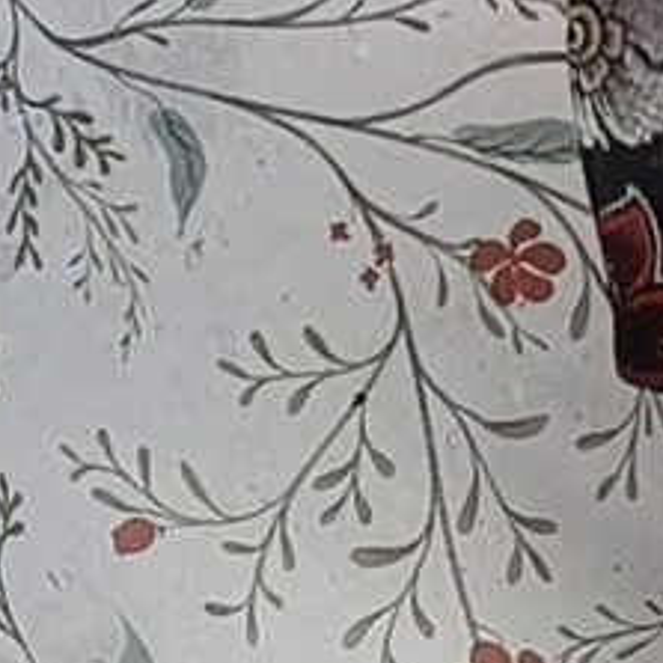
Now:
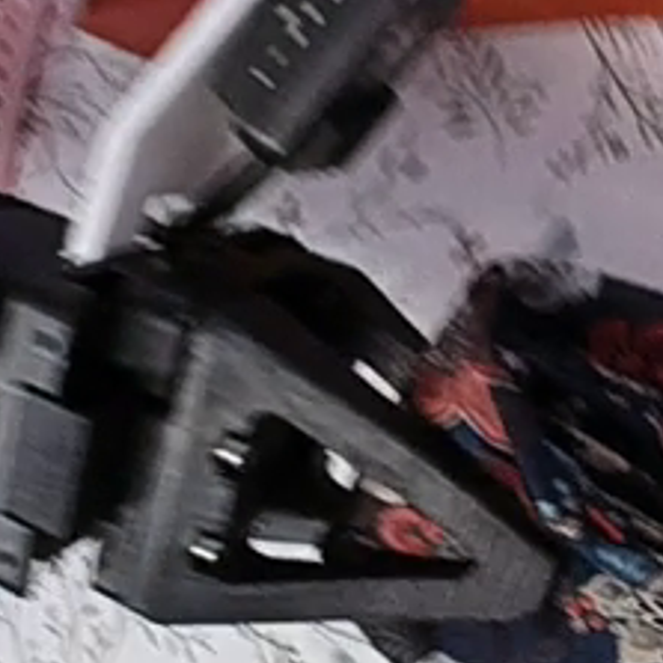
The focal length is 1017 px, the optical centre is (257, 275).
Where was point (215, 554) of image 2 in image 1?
moved
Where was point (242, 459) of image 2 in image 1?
out of view
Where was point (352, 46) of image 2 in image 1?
moved
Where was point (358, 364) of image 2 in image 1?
out of view
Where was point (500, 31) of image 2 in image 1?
out of view
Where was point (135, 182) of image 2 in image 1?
moved
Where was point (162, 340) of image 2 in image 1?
out of view
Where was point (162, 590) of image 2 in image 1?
moved
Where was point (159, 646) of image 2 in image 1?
out of view
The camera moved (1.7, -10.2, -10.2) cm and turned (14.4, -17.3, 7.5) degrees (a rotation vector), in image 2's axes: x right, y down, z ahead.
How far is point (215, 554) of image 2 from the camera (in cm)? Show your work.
Match in image 1: it moved, so can't triangulate
Depth by eye ≈ 18.6 cm
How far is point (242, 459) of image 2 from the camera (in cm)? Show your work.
Match in image 1: out of view, so can't triangulate
Depth by eye ≈ 18.2 cm
